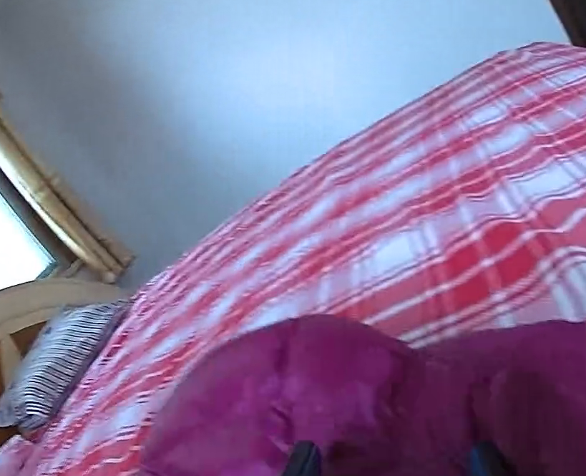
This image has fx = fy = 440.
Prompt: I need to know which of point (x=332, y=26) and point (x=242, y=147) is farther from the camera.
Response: point (x=242, y=147)

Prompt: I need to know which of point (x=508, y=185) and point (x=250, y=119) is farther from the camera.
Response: point (x=250, y=119)

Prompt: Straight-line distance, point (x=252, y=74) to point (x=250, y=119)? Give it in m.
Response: 0.23

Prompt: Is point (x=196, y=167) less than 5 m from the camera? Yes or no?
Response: yes

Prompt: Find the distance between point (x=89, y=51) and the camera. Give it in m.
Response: 2.08

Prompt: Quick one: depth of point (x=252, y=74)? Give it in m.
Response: 2.04

